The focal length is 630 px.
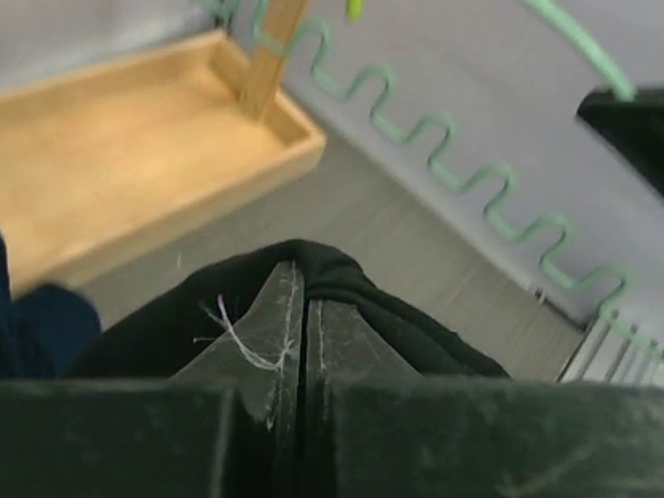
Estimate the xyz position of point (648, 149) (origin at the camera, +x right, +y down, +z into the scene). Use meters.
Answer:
(0.166, -0.053, 0.329)

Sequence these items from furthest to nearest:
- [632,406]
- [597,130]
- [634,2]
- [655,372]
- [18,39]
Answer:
[655,372] > [18,39] > [634,2] > [597,130] > [632,406]

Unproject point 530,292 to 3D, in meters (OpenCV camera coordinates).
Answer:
(0.259, 0.056, 0.831)

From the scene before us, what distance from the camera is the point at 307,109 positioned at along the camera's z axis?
35.63 inches

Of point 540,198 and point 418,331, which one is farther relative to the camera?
point 540,198

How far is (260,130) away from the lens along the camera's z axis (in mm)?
841

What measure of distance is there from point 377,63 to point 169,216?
38.4cm

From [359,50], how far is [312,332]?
83.1cm

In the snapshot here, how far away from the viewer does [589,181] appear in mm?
770

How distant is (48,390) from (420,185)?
0.89 metres

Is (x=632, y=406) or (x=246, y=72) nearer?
(x=632, y=406)

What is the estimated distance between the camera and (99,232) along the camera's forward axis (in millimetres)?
617

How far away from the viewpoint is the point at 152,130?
0.78 m

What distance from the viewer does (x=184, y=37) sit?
0.94m

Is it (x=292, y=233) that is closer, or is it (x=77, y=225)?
(x=77, y=225)

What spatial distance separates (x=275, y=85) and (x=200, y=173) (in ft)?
0.49

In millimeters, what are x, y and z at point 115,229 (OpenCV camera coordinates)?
(-219, -20, 624)

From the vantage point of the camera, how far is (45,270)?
1.896 ft

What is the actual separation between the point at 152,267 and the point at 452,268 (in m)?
0.38

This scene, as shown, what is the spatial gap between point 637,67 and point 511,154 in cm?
18.8

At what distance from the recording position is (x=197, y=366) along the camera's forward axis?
87 mm

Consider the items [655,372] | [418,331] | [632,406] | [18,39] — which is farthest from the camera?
[655,372]

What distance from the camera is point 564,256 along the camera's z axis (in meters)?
0.84
